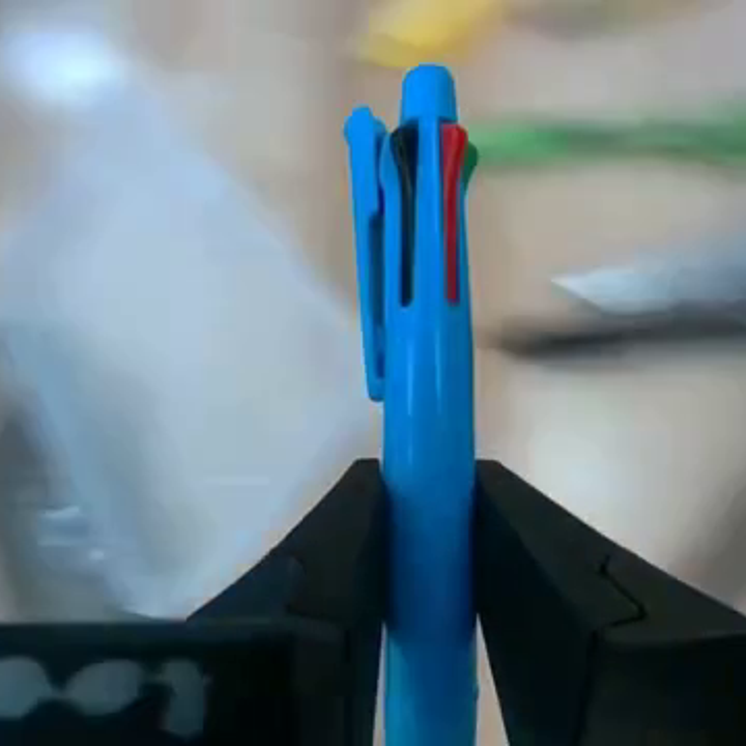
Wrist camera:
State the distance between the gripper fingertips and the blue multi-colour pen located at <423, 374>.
Around 2.7 centimeters.
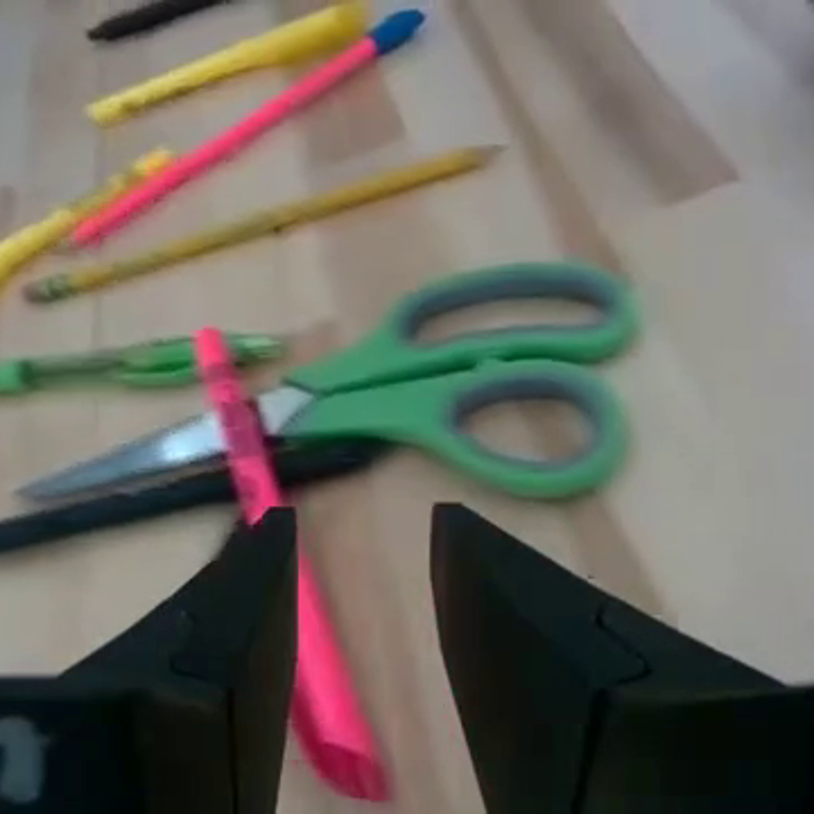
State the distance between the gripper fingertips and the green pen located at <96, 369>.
Around 17.3 centimeters.
